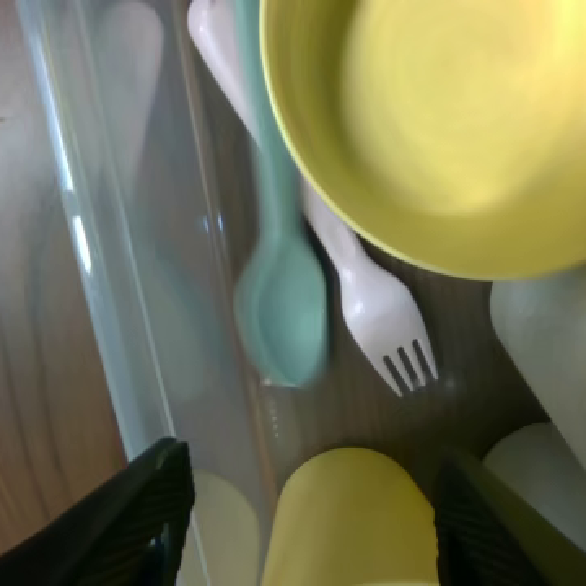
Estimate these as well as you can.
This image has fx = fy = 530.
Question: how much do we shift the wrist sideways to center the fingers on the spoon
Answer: Close to 1.0 cm left.

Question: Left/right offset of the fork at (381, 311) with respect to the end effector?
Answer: 2.8 cm right, roughly.

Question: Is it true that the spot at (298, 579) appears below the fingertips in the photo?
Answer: Yes.

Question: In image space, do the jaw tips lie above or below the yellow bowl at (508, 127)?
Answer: In the photo, the jaw tips are below the yellow bowl at (508, 127).

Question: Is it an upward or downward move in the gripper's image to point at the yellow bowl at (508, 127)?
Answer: The answer is up.

